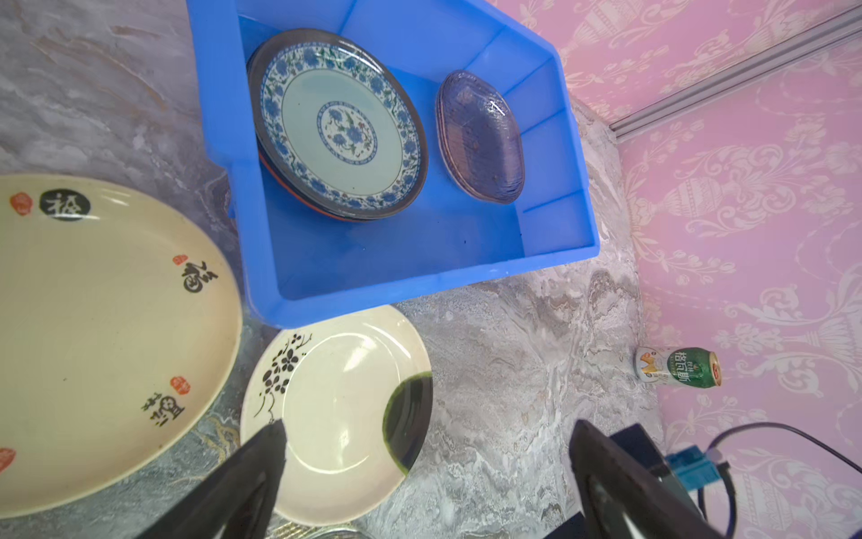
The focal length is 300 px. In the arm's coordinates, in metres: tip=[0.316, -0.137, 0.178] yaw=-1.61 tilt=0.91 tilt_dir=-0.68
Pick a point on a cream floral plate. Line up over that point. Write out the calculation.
Cream floral plate: pixel (121, 311)
Where the gripper would land: (288, 382)
Offset right in the image: about -0.095 m
Offset up in the image: about 0.044 m
Image right, in the arm's axes = (cos(yaw), sin(yaw)) = (cos(-1.61), sin(-1.61)) = (-0.039, -0.999)
Image up, in the arm's axes = (-sin(yaw), cos(yaw)) = (0.999, -0.039)
Move = offset right * image right + offset up * image up = -0.095 * (-0.039, -0.999) + 0.044 * (0.999, -0.039) = (0.048, 0.093) m
Goal = tip + move = (0.316, -0.137) + (0.048, 0.093) = (0.364, -0.044) m
Distance to move = sqrt(0.048^2 + 0.093^2) = 0.105 m
Already lined up (within 0.02 m)? 0.105 >= 0.02, so no
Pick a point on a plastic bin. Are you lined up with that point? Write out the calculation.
Plastic bin: pixel (324, 268)
Where the gripper would land: (288, 382)
Offset right in the image: about 0.020 m
Offset up in the image: about 0.082 m
Image right, in the arm's axes = (cos(yaw), sin(yaw)) = (cos(-1.61), sin(-1.61)) = (-0.039, -0.999)
Image up, in the arm's axes = (-sin(yaw), cos(yaw)) = (0.999, -0.039)
Move = offset right * image right + offset up * image up = 0.020 * (-0.039, -0.999) + 0.082 * (0.999, -0.039) = (0.081, -0.023) m
Goal = tip + move = (0.316, -0.137) + (0.081, -0.023) = (0.397, -0.160) m
Distance to move = sqrt(0.081^2 + (-0.023)^2) = 0.084 m
Lined up (within 0.02 m)? 0.084 >= 0.02, so no
